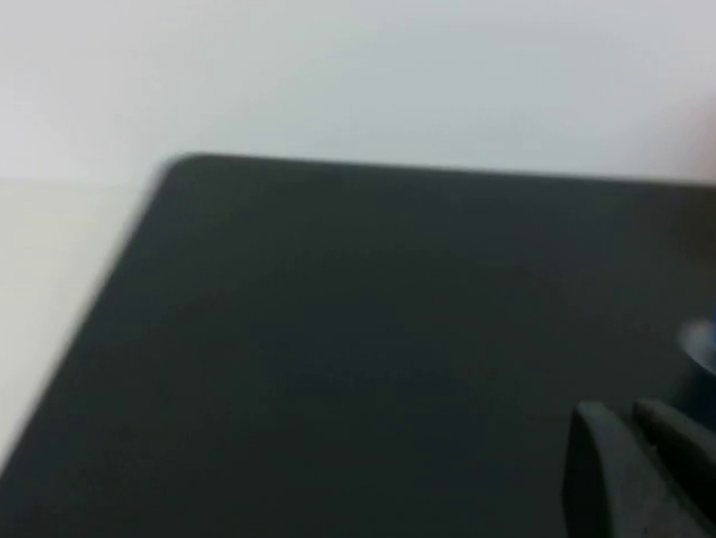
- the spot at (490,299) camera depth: 44 centimetres
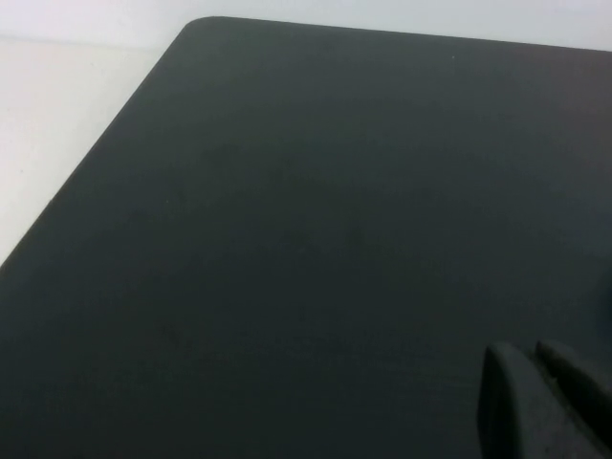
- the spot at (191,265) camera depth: 29 centimetres
